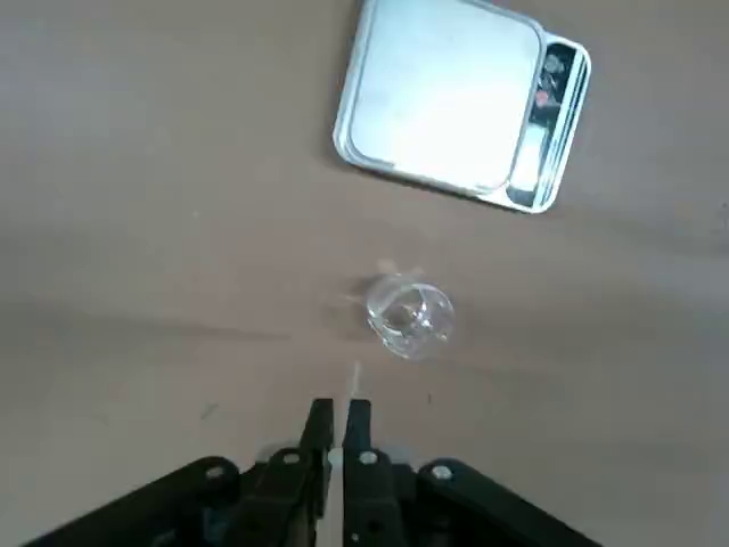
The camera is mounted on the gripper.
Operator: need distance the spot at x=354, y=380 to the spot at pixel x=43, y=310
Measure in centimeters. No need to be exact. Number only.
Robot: 27
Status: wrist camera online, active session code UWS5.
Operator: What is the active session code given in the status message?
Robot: UWS5
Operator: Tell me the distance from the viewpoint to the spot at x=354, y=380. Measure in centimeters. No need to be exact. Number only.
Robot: 41
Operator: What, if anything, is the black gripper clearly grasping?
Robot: The gripper does not appear to be grasping any object.
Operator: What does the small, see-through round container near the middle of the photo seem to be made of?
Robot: Clear glass or plastic
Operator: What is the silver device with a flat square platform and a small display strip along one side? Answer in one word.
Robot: Scale
